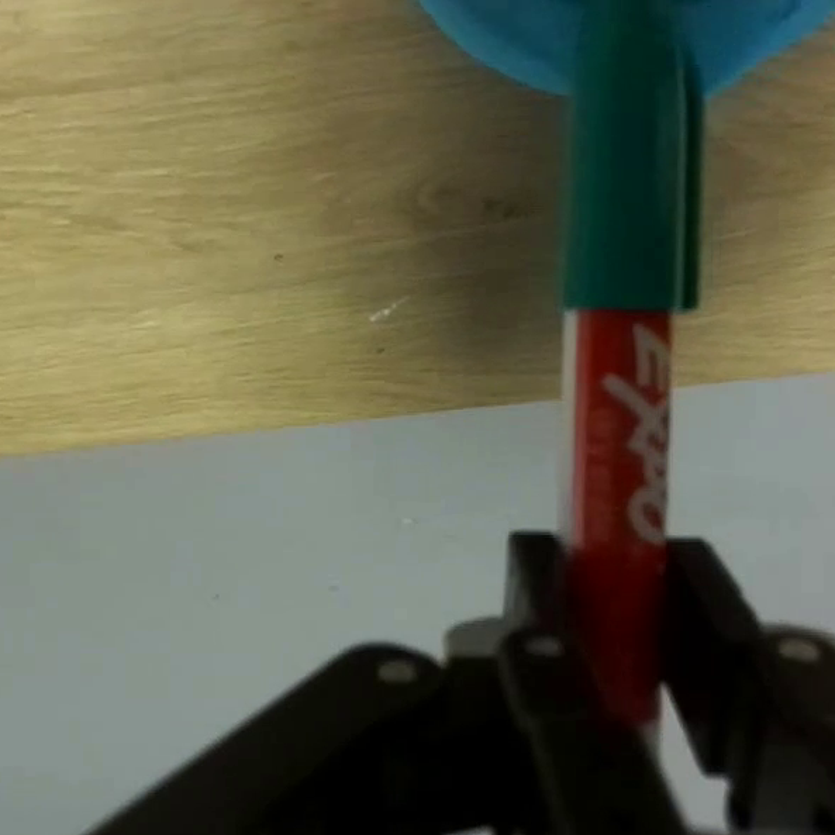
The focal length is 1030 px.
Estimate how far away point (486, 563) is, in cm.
75.1
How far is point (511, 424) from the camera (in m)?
0.80
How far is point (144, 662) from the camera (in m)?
0.74
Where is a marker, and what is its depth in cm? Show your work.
Position in the image: (637, 96)
Opposite edges: (565, 360), (670, 363)
Size in the image = √((670 - 565)² + (363 - 360)²) = 105 px
Physical size ≈ 1.6 cm
Distance from the camera = focal length · physical size / size in the image = 1030 · 1.6 / 105 = 15.7 cm
